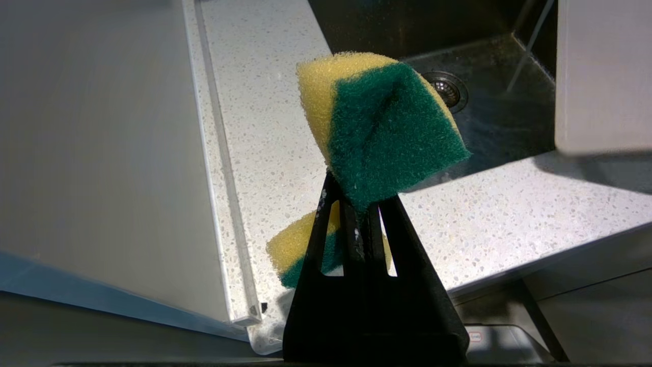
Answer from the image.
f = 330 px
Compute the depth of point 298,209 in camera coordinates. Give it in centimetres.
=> Roughly 33.0 centimetres from the viewpoint.
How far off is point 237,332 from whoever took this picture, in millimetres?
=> Looks like 260 millimetres.
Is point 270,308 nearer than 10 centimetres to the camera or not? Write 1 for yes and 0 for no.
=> 0
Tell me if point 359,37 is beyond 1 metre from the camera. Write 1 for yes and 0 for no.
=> 0
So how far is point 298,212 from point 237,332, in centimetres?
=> They're about 12.0 centimetres apart.
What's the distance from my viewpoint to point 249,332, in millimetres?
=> Close to 276 millimetres.
